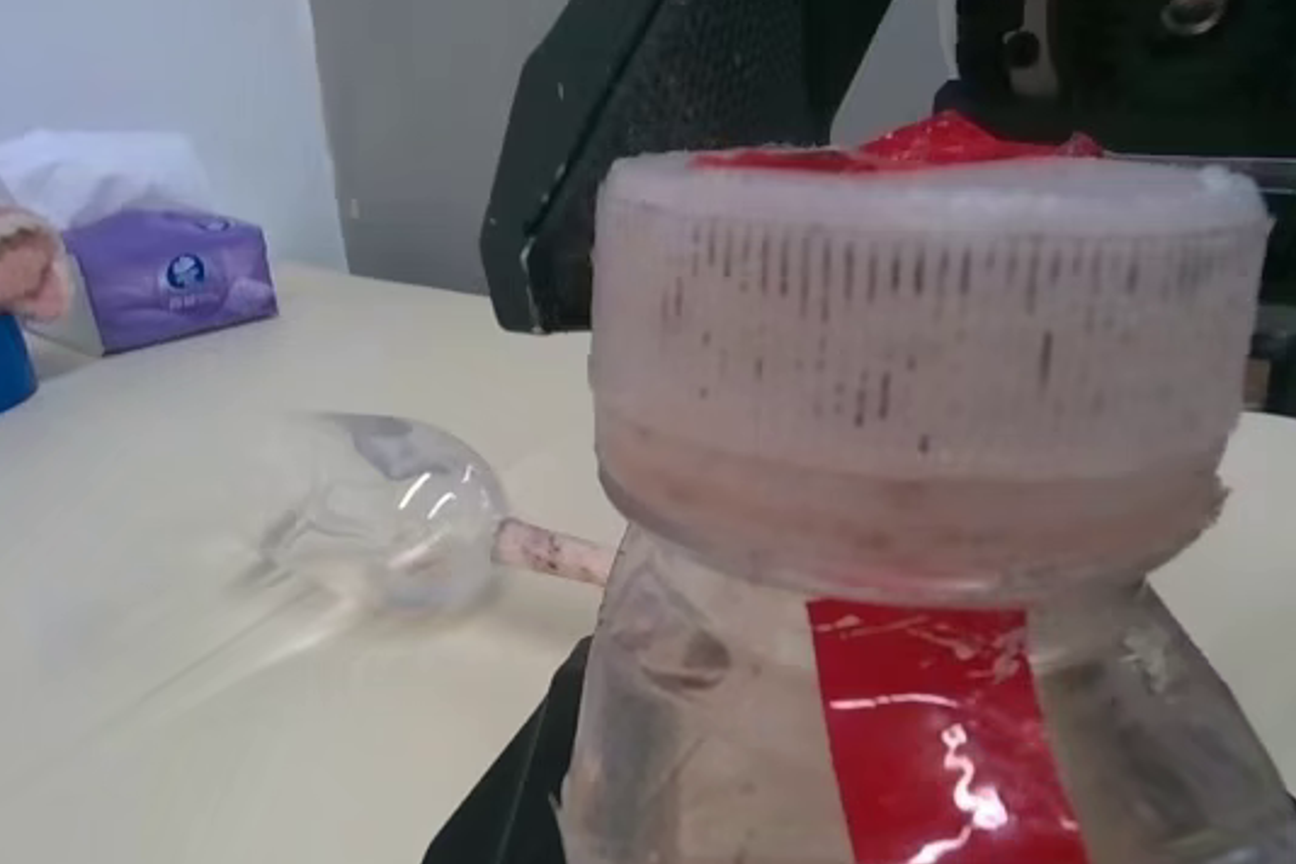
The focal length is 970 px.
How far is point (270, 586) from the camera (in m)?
0.358
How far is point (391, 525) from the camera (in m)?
0.339
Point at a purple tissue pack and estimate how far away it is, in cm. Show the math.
Pixel: (161, 275)
Endpoints: (141, 209), (167, 338)
Size in the image = sqrt((167 - 141)^2 + (338 - 209)^2) = 132 px
Actual size: about 8.3 cm
Distance = focal length * actual size / size in the image = 970 * 8.3 / 132 = 61.0 cm
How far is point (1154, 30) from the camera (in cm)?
10.9
